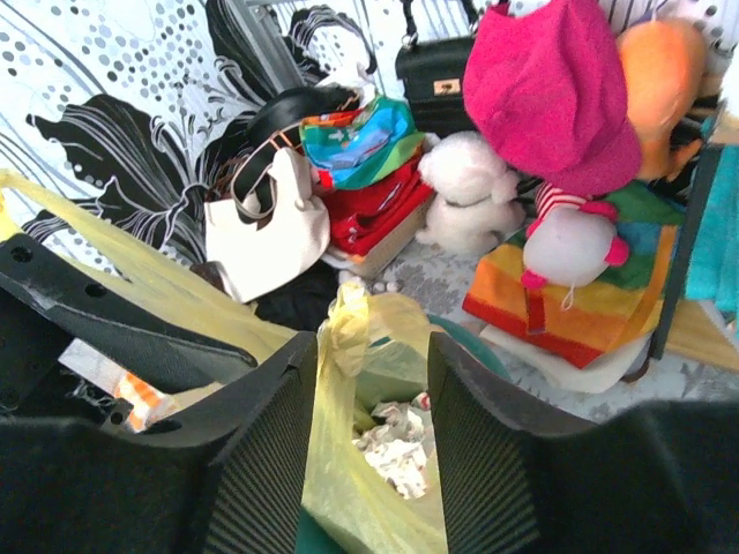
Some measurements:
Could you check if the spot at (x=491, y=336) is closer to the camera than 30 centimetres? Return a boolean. false
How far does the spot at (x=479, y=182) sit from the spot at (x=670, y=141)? Close to 23.9 centimetres.
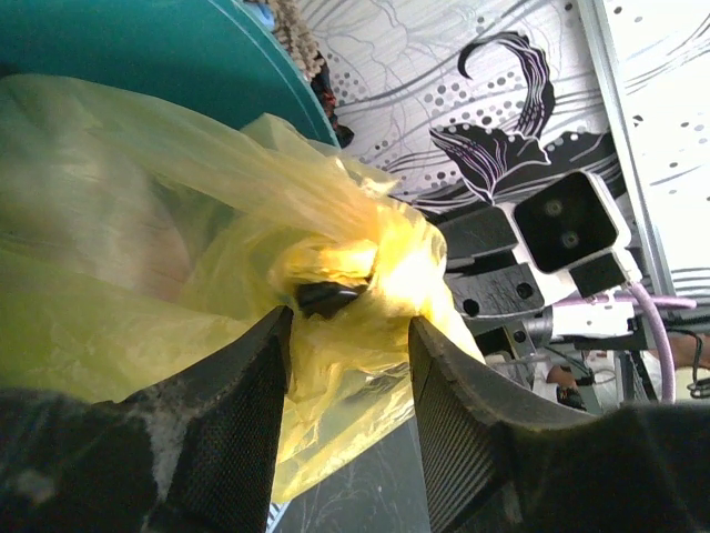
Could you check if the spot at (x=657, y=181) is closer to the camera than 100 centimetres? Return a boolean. true
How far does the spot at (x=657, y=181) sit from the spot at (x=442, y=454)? Close to 76.8 centimetres.
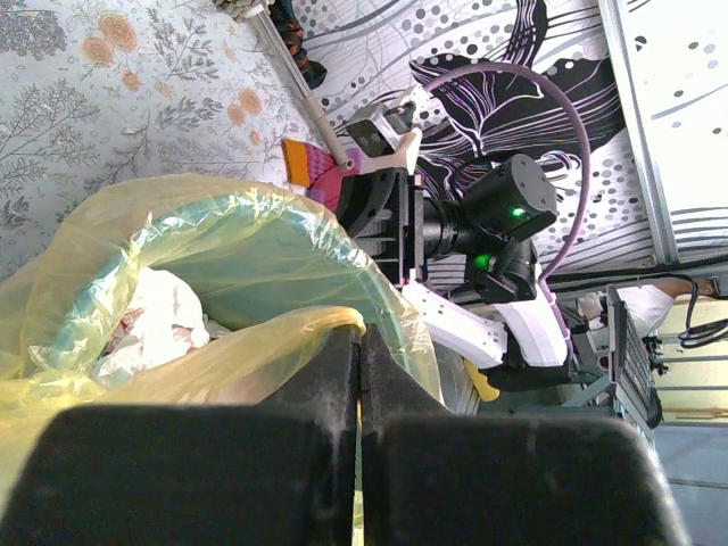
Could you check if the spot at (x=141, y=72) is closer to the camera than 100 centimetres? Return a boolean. true
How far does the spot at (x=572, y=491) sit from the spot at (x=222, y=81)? Close to 66.9 centimetres.
